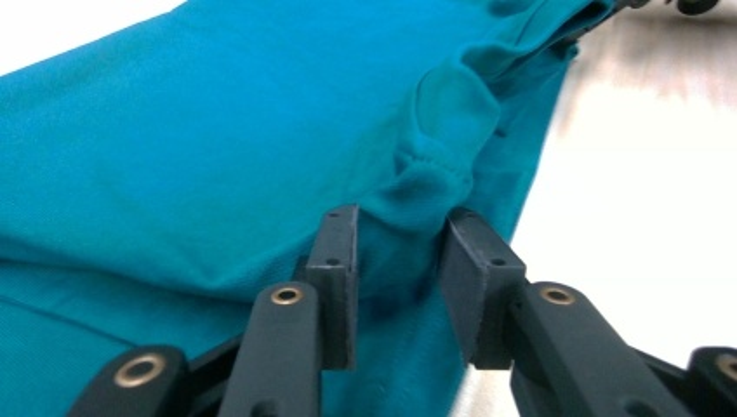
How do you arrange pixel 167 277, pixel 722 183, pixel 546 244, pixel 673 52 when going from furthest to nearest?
1. pixel 673 52
2. pixel 722 183
3. pixel 546 244
4. pixel 167 277

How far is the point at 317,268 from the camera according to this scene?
7.4cm

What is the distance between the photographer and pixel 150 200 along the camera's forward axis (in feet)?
0.543

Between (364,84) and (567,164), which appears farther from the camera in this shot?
(364,84)

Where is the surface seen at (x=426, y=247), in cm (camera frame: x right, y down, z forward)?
(1.5, 1.0, 9.8)

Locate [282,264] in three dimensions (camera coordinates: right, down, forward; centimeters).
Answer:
(-2.6, 1.7, 11.5)

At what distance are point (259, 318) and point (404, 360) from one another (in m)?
0.047

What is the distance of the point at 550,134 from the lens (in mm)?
184

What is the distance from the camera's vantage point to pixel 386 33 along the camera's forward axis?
0.744 feet

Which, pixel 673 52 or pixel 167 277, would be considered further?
pixel 673 52

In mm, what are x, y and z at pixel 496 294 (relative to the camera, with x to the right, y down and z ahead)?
(25, 17, 73)

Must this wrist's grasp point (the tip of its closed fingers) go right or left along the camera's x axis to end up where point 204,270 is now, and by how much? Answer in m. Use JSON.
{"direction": "left", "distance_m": 0.064}

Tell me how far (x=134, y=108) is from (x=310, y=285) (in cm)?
18.1

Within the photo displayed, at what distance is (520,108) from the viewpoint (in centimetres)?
19.2

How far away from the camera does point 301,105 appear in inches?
7.73

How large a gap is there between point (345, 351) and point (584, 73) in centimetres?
21.9

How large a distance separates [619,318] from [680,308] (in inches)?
0.94

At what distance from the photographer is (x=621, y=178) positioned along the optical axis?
16.9 cm

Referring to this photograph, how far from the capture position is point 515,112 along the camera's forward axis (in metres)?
0.190

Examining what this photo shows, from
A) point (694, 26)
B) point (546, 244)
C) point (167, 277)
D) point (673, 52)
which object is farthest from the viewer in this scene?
point (694, 26)

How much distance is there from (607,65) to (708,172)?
0.087 metres

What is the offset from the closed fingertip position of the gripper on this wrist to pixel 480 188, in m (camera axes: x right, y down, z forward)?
(0.038, -0.016, 0.047)

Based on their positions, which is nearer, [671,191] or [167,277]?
[167,277]

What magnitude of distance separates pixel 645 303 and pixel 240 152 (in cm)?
17.8

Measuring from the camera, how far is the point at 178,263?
128mm

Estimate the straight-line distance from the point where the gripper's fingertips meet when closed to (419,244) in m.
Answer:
0.017

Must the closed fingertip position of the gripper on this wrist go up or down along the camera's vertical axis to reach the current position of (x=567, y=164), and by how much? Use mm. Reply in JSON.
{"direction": "up", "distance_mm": 28}
